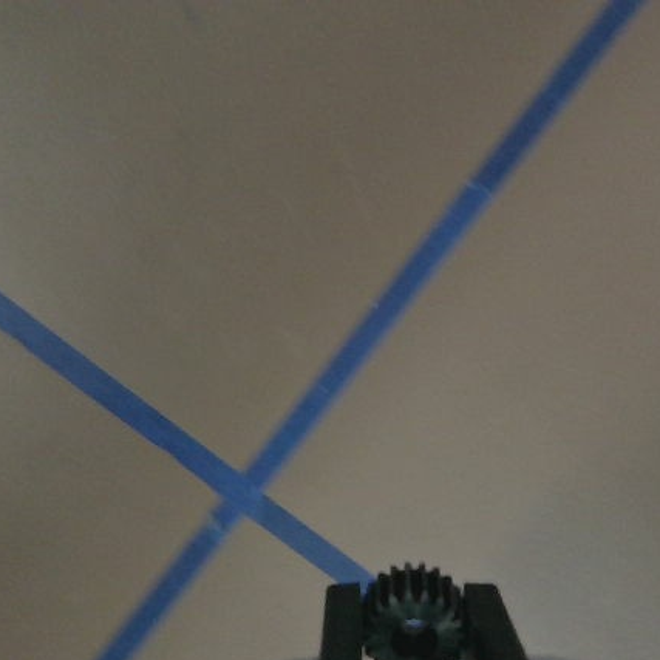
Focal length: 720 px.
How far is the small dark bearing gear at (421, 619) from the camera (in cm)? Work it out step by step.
Physical size ≈ 1.9 cm
Edge pixels: (366, 622), (461, 618)
Size in pixels = √((461 - 366)² + (622 - 618)²) = 95 px
Depth = focal length × physical size / size in pixels = 720 × 1.9 / 95 = 14.4 cm
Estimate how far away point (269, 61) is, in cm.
23.6
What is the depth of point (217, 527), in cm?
25.6
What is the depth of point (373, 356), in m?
0.25
